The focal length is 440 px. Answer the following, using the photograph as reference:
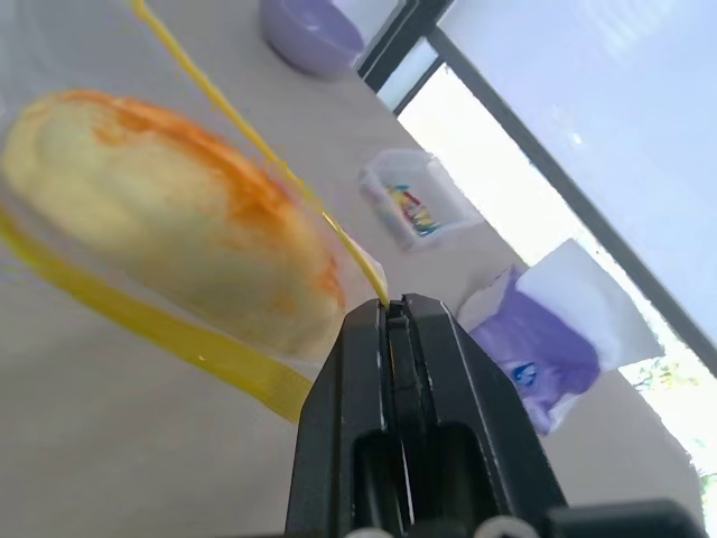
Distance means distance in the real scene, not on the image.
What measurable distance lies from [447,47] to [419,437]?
2.544 ft

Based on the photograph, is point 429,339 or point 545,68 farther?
point 545,68

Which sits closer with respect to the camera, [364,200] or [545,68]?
[364,200]

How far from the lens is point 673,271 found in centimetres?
61.3

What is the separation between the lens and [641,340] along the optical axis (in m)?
0.334

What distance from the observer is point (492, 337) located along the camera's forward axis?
32.9 cm

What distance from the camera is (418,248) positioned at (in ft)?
1.346

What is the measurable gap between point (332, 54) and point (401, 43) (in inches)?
12.71

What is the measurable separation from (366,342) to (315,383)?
0.011 meters

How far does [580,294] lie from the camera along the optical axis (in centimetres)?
34.1

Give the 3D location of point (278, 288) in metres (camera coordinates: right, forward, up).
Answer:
(-0.017, 0.095, -0.004)

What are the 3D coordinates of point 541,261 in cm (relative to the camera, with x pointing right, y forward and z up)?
(14.5, 34.6, 0.6)

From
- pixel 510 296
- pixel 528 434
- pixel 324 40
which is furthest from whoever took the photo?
pixel 324 40

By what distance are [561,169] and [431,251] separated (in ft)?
1.159

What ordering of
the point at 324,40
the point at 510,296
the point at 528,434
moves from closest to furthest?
the point at 528,434, the point at 510,296, the point at 324,40

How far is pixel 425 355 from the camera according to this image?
7.0 centimetres

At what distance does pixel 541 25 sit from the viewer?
2.101 feet

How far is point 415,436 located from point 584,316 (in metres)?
0.326

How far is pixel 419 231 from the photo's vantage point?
416mm

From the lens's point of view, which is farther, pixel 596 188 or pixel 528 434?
pixel 596 188

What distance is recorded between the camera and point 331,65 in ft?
1.549

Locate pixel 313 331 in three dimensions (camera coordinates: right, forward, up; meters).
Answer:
(-0.011, 0.105, -0.015)

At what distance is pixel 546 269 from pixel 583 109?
16.14 inches
